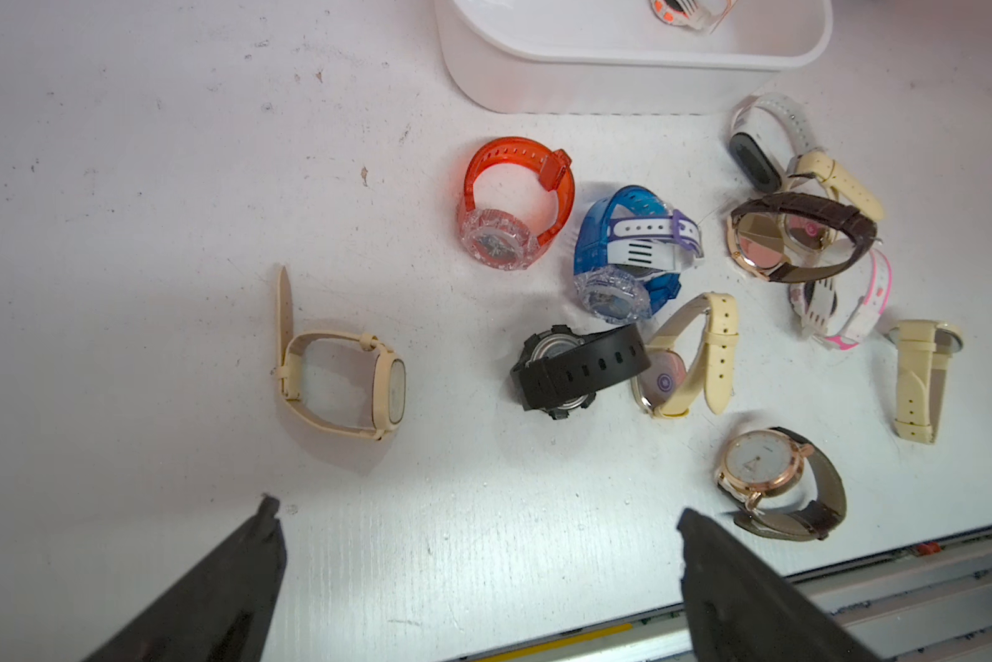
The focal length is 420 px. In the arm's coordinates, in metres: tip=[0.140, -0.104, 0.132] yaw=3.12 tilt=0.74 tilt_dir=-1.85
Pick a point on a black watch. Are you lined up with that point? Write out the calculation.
Black watch: at (571, 365)
Where the gripper would land if lowered vertically: (421, 470)
Error right in the image ≈ 0.060 m
Error up in the image ≈ 0.045 m
Image right, in the arm's axes = (cos(yaw), sin(yaw)) = (cos(3.12), sin(3.12)) = (-1.000, 0.022)
Image up, in the arm's axes = (-sin(yaw), cos(yaw)) = (-0.022, -1.000)
Move = error right × image right + error up × image up = 0.060 × (-1.000, 0.022) + 0.045 × (-0.022, -1.000) = (-0.061, -0.044) m
Goal = tip + move = (0.140, -0.104) + (-0.061, -0.044) = (0.079, -0.148) m
Distance to move = √((-0.061)² + (-0.044)²) = 0.075 m
Lined up (within 0.02 m)? 0.075 ≥ 0.02, so no
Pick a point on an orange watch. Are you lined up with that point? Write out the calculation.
Orange watch: at (500, 242)
Where the gripper would land if lowered vertically: (421, 470)
Error right in the image ≈ 0.035 m
Error up in the image ≈ 0.107 m
Image right, in the arm's axes = (cos(yaw), sin(yaw)) = (cos(3.12), sin(3.12)) = (-1.000, 0.022)
Image up, in the arm's axes = (-sin(yaw), cos(yaw)) = (-0.022, -1.000)
Move = error right × image right + error up × image up = 0.035 × (-1.000, 0.022) + 0.107 × (-0.022, -1.000) = (-0.037, -0.106) m
Goal = tip + move = (0.140, -0.104) + (-0.037, -0.106) = (0.103, -0.210) m
Distance to move = √((-0.037)² + (-0.106)²) = 0.112 m
Lined up (within 0.02 m)? 0.112 ≥ 0.02, so no
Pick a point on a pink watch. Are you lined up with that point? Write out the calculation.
Pink watch: at (812, 297)
Where the gripper would land if lowered vertically: (421, 470)
Error right in the image ≈ 0.250 m
Error up in the image ≈ 0.094 m
Image right, in the arm's axes = (cos(yaw), sin(yaw)) = (cos(3.12), sin(3.12)) = (-1.000, 0.022)
Image up, in the arm's axes = (-sin(yaw), cos(yaw)) = (-0.022, -1.000)
Move = error right × image right + error up × image up = 0.250 × (-1.000, 0.022) + 0.094 × (-0.022, -1.000) = (-0.252, -0.088) m
Goal = tip + move = (0.140, -0.104) + (-0.252, -0.088) = (-0.112, -0.192) m
Distance to move = √((-0.252)² + (-0.088)²) = 0.267 m
Lined up (within 0.02 m)? 0.267 ≥ 0.02, so no
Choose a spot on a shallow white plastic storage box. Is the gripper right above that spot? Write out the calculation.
Shallow white plastic storage box: at (563, 26)
Where the gripper would land if lowered vertically: (421, 470)
Error right in the image ≈ 0.088 m
Error up in the image ≈ 0.267 m
Image right, in the arm's axes = (cos(yaw), sin(yaw)) = (cos(3.12), sin(3.12)) = (-1.000, 0.022)
Image up, in the arm's axes = (-sin(yaw), cos(yaw)) = (-0.022, -1.000)
Move = error right × image right + error up × image up = 0.088 × (-1.000, 0.022) + 0.267 × (-0.022, -1.000) = (-0.094, -0.265) m
Goal = tip + move = (0.140, -0.104) + (-0.094, -0.265) = (0.046, -0.369) m
Distance to move = √((-0.094)² + (-0.265)²) = 0.281 m
Lined up (within 0.02 m)? 0.281 ≥ 0.02, so no
